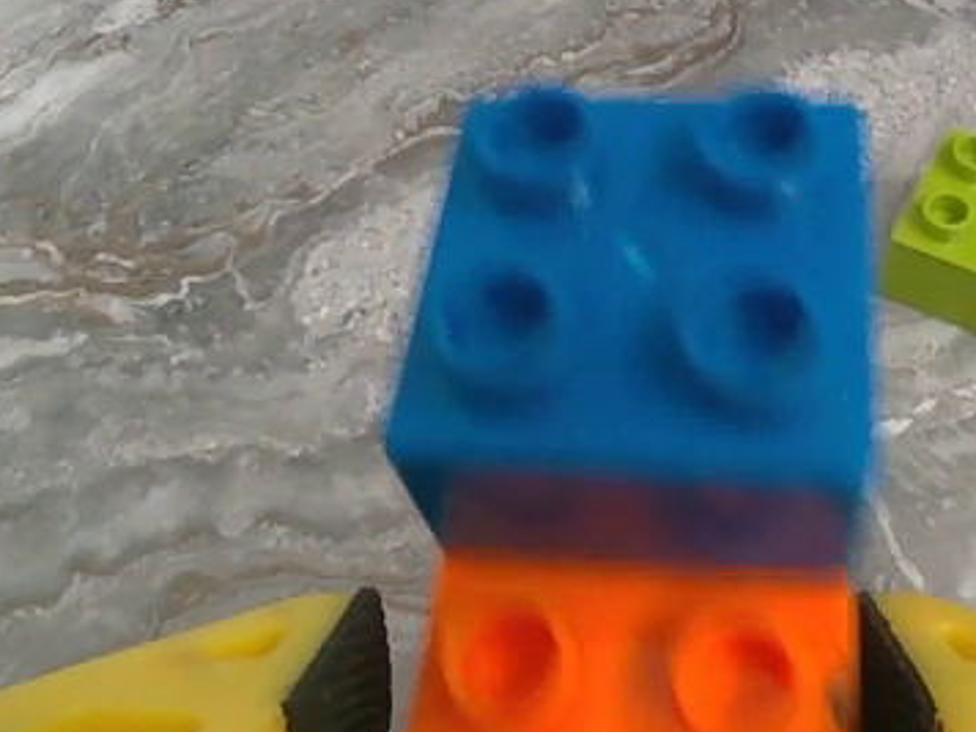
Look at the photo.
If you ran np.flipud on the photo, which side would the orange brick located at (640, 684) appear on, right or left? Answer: right
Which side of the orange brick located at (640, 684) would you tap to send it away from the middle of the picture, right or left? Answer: left
